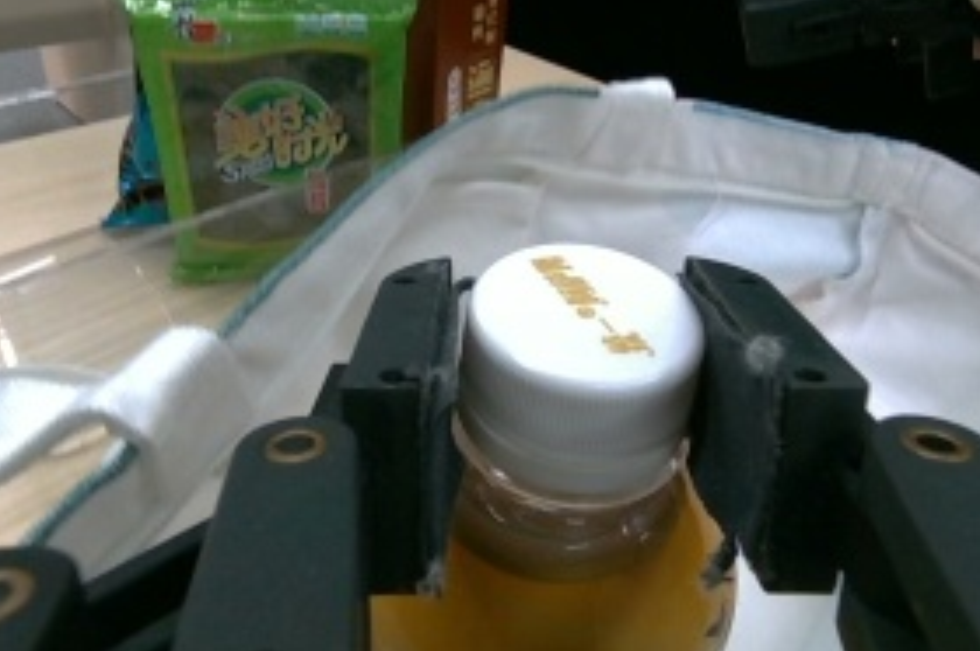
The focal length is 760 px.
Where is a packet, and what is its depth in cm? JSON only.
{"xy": [267, 26], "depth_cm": 30.1}
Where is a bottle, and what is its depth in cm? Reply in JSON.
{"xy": [582, 603], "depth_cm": 8.5}
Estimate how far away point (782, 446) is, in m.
0.073
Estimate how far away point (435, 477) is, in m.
0.076
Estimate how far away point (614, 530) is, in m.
0.084
